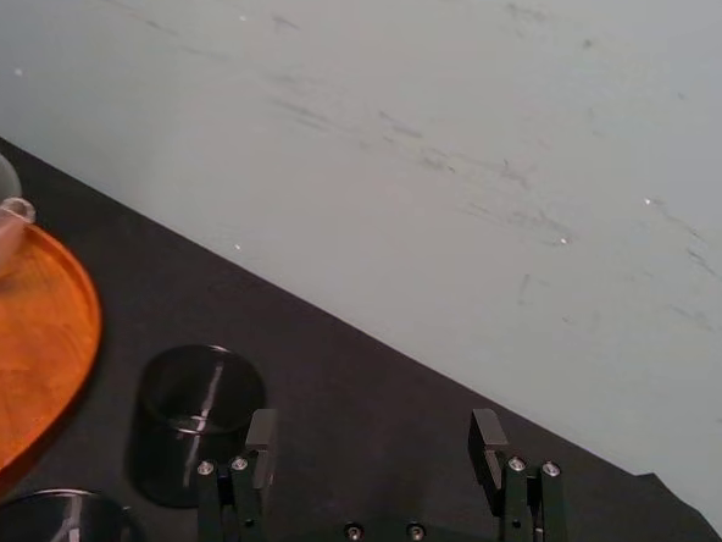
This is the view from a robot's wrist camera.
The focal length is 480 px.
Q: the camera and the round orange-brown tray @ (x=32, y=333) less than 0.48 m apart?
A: yes
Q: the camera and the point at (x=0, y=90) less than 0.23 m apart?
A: no
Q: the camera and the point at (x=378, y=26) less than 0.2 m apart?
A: no
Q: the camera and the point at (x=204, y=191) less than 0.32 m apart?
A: no
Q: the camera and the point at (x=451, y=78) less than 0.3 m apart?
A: no
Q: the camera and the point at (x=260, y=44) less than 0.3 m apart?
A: no
